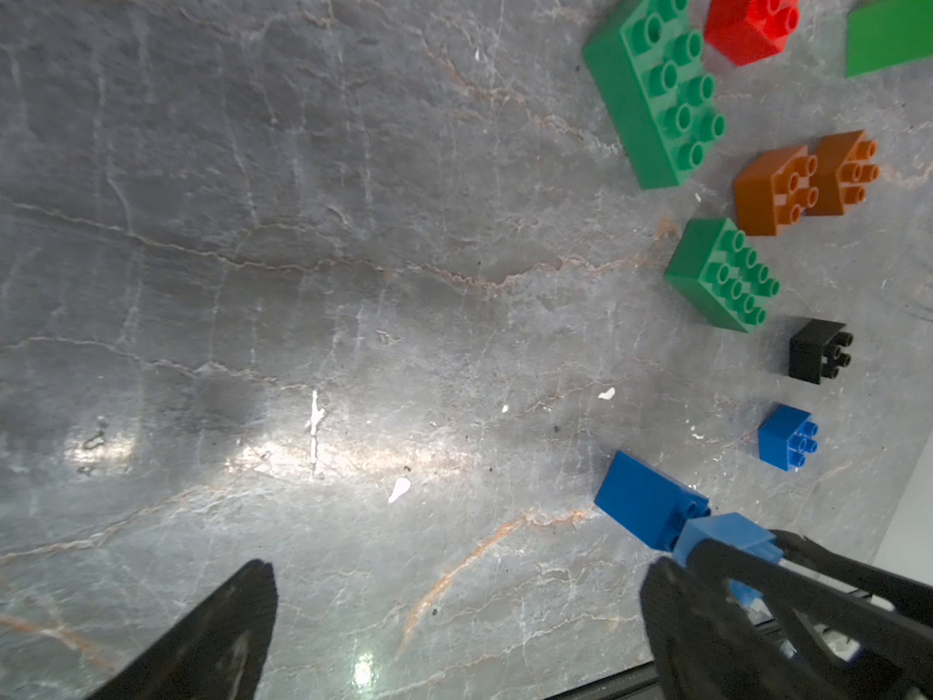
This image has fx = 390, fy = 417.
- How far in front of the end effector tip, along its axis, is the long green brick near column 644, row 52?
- Measured along the approach axis, the fingertips are short of the long green brick near column 644, row 52 by 10.6 centimeters.
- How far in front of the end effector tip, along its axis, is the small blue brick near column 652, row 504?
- Measured along the approach axis, the fingertips are short of the small blue brick near column 652, row 504 by 8.0 centimeters.
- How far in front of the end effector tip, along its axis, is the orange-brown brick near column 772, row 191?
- Measured along the approach axis, the fingertips are short of the orange-brown brick near column 772, row 191 by 14.9 centimeters.
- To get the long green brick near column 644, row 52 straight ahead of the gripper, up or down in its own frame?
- In the gripper's frame, the vertical direction toward the long green brick near column 644, row 52 is up.
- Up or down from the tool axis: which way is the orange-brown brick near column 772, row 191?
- In the gripper's own frame, pointing straight at the orange-brown brick near column 772, row 191 requires the gripper to move up.
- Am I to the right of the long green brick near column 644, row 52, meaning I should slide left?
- no
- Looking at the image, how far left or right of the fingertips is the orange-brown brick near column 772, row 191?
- With respect to the gripper tips, the lateral displacement of the orange-brown brick near column 772, row 191 is 16.1 centimeters right.
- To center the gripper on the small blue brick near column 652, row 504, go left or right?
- With the gripper as reference, the small blue brick near column 652, row 504 sits to the right.
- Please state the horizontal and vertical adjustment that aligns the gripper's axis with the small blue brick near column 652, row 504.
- To line the gripper up with the small blue brick near column 652, row 504 in its own frame, it should move 9.8 centimeters right and 6.2 centimeters down.
